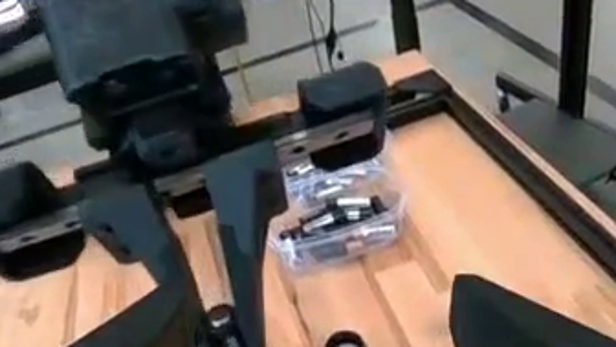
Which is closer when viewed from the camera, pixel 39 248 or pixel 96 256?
pixel 39 248

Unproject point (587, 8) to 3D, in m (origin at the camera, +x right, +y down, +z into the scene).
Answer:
(0.732, -0.431, 1.615)

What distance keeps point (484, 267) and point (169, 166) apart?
0.407m

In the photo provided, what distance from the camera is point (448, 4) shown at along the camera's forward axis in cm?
306.3

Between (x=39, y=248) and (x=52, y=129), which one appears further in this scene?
(x=52, y=129)

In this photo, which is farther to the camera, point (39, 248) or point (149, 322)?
point (39, 248)

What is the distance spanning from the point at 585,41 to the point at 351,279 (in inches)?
54.19

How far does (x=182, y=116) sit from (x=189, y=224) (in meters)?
0.494

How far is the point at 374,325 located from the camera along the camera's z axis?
0.535 meters

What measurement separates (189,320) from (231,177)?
139 millimetres

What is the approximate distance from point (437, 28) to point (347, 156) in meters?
2.753

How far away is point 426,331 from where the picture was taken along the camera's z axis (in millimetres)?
519

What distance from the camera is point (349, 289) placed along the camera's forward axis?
577mm

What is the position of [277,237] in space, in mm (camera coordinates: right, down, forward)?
(-33, 69, 630)

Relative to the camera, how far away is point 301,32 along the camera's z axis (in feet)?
10.340

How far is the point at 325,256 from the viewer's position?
1.989 ft

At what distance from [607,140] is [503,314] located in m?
1.828

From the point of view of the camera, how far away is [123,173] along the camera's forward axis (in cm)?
23.9

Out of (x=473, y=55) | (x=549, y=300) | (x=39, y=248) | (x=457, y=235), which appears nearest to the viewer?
(x=39, y=248)

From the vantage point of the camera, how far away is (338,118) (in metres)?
0.250

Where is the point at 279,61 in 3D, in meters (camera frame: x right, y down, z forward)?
(-0.143, -0.543, 2.929)

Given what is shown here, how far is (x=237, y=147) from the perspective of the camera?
0.247 meters

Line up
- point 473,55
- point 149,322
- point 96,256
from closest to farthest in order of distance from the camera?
point 149,322, point 96,256, point 473,55
